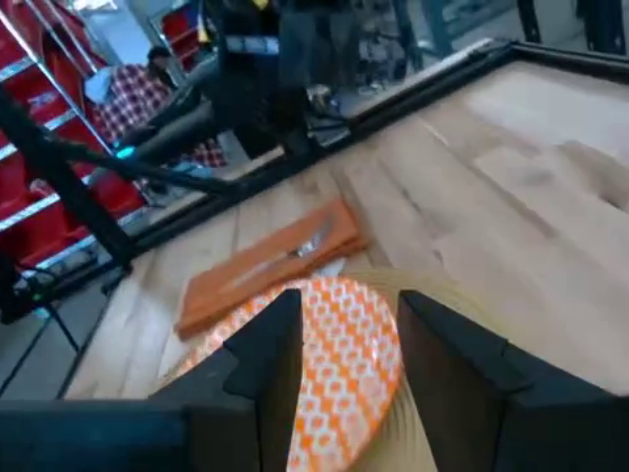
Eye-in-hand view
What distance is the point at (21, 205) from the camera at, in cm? 286.3
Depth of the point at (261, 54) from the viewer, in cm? 39.9
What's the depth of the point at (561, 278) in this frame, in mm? 304
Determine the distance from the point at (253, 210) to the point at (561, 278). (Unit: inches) 18.4
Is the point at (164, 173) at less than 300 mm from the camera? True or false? false
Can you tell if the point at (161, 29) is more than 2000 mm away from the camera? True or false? true
